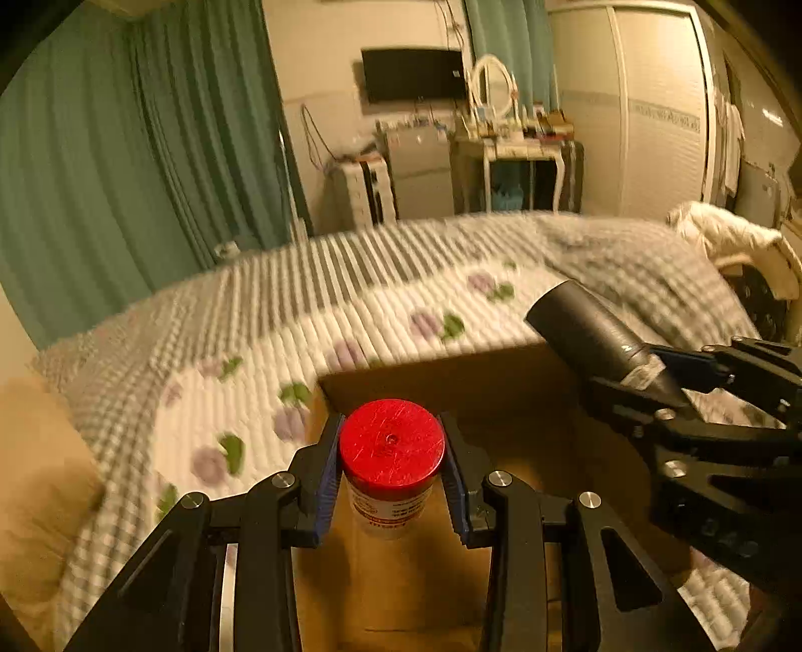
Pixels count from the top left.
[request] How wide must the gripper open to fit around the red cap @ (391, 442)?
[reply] Around 3.5 cm
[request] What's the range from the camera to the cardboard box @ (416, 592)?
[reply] Around 16.9 cm
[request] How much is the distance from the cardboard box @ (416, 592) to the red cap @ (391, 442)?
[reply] Around 16.3 cm
